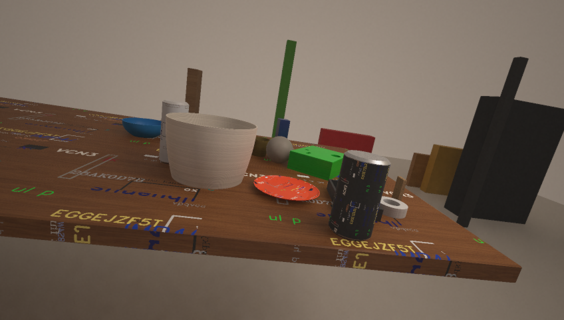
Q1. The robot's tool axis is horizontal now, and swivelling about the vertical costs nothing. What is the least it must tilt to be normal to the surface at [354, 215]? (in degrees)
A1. 0 degrees

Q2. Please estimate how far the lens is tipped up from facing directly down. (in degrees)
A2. 76 degrees

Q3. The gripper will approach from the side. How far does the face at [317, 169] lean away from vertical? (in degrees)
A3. 0 degrees

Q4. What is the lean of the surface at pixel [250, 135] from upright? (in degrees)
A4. 2 degrees

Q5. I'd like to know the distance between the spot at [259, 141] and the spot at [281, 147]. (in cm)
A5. 8.8 cm

